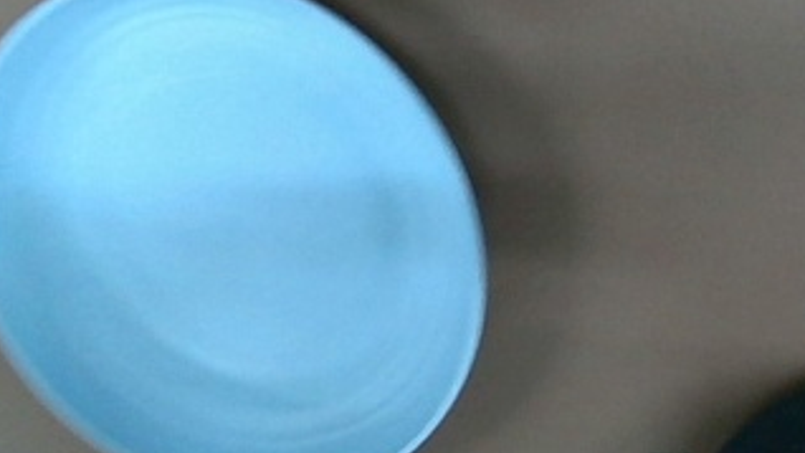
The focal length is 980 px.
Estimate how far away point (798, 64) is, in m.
0.298
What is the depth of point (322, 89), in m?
0.335
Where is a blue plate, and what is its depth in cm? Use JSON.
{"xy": [224, 244], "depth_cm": 36.5}
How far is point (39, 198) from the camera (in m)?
0.371
